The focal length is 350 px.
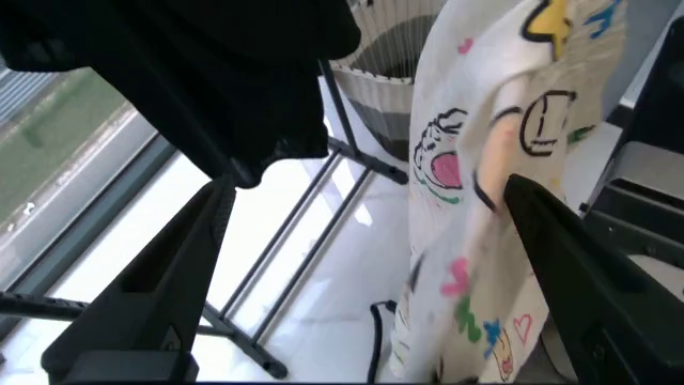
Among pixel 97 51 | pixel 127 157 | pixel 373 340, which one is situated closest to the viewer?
pixel 97 51

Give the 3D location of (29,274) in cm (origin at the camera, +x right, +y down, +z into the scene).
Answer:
(-126.0, 32.0, 141.1)

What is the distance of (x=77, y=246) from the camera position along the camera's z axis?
4.843 feet

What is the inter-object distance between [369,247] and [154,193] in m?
0.994

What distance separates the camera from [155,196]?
1.519m

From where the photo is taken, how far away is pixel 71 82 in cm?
118.9

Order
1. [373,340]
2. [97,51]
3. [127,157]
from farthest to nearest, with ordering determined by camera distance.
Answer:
[127,157]
[373,340]
[97,51]

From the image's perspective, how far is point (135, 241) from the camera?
145.4 centimetres

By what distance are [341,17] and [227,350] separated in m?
1.089

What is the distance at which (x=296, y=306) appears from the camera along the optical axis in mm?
1166

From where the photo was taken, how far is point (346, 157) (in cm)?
133.9

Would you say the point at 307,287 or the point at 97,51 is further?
the point at 307,287

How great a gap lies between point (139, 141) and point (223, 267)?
669 mm

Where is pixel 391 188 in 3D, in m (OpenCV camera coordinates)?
(0.187, -0.023, 1.239)

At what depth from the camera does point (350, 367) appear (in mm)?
1046

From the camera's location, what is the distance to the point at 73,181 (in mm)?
1356

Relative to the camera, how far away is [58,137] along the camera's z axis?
124.1cm

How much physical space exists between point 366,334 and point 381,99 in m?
0.700

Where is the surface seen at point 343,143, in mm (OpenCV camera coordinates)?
(18, -201, 1360)

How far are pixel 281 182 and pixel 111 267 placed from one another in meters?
0.796

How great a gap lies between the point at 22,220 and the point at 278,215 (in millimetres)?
949

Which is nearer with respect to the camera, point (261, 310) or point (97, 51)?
point (97, 51)
